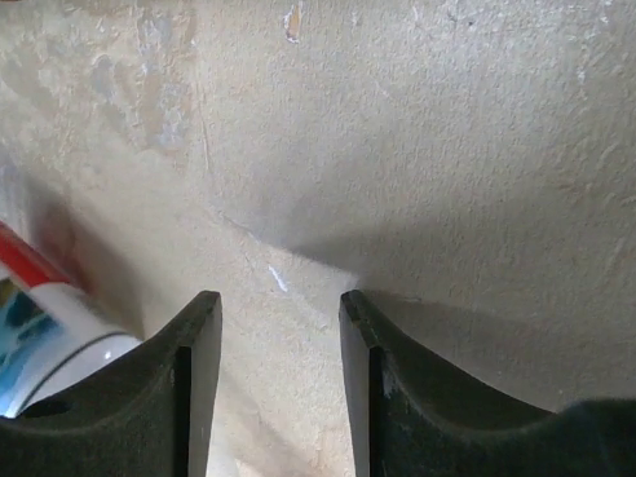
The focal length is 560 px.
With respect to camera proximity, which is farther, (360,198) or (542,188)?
(360,198)

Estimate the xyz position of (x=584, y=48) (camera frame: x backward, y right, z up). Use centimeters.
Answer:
(-9.6, 4.5, 3.2)

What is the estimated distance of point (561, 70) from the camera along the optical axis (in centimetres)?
10.0

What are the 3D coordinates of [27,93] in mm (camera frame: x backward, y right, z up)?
(-213, -115, 57)

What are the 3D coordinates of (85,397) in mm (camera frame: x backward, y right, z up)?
(-78, -33, -23)

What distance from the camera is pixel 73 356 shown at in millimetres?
191

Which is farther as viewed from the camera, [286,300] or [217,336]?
[286,300]

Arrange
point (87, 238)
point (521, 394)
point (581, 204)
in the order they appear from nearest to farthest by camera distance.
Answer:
point (581, 204), point (521, 394), point (87, 238)

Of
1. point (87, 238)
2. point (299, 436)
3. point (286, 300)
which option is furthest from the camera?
point (87, 238)

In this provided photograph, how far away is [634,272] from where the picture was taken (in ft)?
0.346

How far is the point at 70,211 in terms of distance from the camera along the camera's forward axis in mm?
230

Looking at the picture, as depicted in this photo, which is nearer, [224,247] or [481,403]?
[481,403]

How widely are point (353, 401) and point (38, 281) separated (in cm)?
14.6

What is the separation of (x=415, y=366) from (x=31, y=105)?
7.59 inches

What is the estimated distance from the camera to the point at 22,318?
0.198 m

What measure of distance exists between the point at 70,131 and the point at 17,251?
56mm

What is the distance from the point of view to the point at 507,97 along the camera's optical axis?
10.7 centimetres

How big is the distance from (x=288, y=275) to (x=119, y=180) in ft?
0.258

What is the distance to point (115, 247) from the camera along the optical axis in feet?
0.716

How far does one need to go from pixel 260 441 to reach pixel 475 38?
162 mm

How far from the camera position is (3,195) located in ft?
0.879

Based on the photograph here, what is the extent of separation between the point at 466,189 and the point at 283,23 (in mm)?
57

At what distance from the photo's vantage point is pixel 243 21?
0.137m
